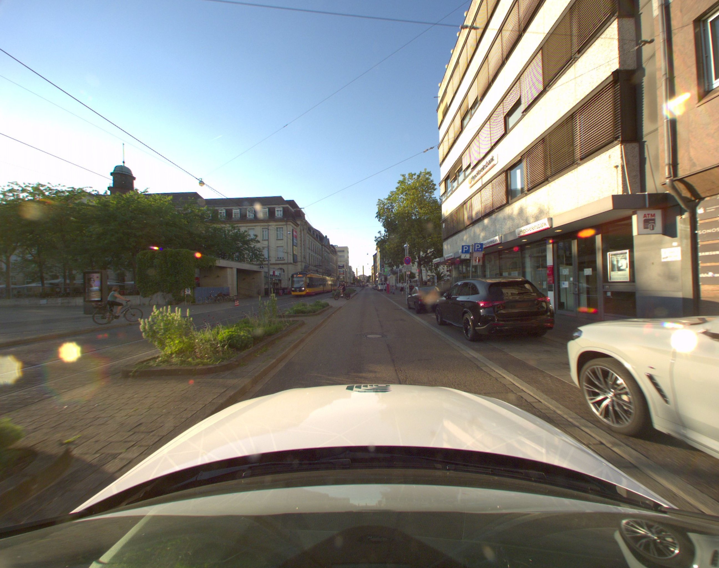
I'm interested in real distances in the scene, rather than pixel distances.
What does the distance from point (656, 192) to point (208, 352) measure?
36.3 feet

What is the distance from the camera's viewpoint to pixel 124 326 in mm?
11506

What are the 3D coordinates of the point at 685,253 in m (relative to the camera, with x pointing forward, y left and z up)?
(6.09, -7.26, 0.64)

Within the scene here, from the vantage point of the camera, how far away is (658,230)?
6617mm

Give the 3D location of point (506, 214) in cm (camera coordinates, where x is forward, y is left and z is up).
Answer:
(1307, -687, 327)

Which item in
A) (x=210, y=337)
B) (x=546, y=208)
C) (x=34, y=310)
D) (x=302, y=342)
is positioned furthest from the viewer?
(x=34, y=310)

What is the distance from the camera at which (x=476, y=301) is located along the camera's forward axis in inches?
255

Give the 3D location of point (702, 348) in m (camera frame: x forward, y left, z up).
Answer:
(1.97, -2.48, -0.48)

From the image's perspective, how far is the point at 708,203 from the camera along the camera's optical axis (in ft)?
18.8

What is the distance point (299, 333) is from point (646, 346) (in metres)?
7.30

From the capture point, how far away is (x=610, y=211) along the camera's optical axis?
22.6 feet

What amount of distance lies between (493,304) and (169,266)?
27.0m

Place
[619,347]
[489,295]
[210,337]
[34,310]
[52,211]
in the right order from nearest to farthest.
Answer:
[619,347] → [210,337] → [489,295] → [34,310] → [52,211]

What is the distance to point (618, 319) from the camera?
113 inches

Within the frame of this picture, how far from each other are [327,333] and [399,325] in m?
2.90

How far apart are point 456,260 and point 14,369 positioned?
21122mm

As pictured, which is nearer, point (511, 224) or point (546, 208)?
point (546, 208)

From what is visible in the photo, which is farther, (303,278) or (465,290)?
(303,278)

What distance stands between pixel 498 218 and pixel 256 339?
12.9m

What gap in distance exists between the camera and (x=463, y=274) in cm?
2076

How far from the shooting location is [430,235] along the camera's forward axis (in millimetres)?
39082

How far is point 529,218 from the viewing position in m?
11.2
